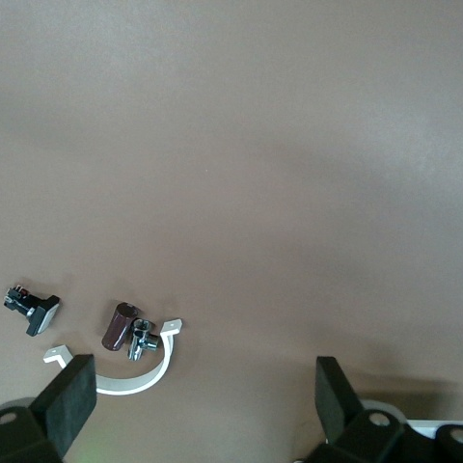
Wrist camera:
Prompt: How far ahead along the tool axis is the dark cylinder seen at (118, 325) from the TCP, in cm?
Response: 31.9 centimetres.

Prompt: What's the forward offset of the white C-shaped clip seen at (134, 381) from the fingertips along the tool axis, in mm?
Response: 366 millimetres.

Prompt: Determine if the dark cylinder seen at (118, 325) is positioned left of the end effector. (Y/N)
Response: Y.

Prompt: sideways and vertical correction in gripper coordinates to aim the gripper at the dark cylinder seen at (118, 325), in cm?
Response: Left 13.5 centimetres and down 8.4 centimetres.

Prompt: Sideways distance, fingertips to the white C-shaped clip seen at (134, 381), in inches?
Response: Left 5.1 inches.

